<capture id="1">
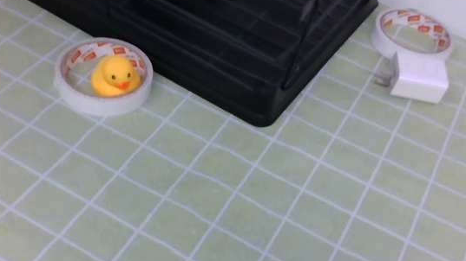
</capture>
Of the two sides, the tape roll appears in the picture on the left.
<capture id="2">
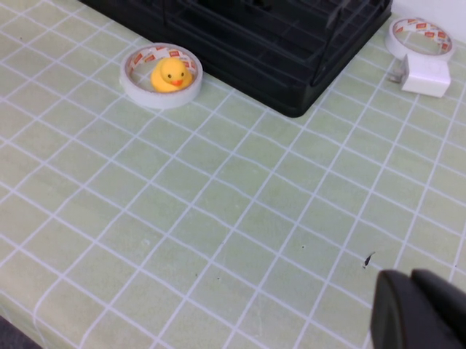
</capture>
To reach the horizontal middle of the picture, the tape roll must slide right.
